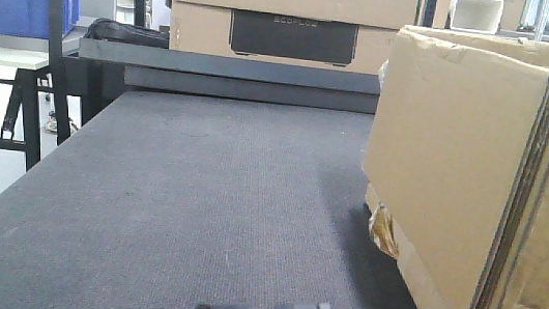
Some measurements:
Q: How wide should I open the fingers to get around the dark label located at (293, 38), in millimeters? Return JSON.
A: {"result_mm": 72}
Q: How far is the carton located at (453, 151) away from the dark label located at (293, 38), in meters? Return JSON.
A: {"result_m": 0.675}
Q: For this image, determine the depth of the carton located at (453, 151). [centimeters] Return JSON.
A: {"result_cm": 34.6}
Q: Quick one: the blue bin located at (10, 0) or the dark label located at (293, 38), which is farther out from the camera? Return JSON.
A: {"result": "blue bin"}
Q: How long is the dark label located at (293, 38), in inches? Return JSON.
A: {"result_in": 9.3}
